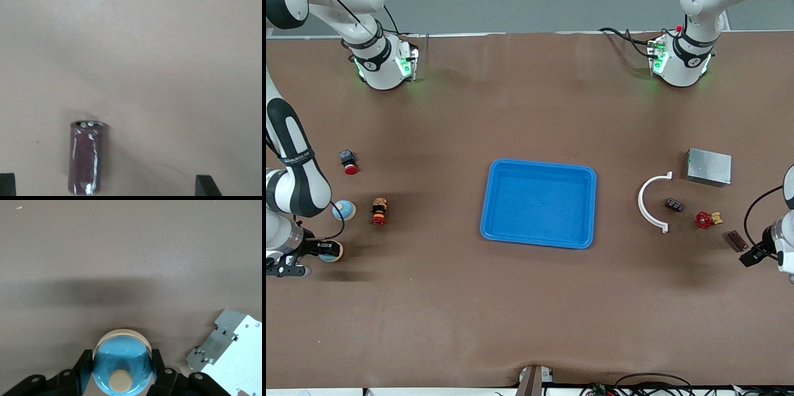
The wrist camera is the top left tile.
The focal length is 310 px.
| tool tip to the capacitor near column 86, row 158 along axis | 10 cm |
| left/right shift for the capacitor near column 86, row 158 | Left by 2 cm |
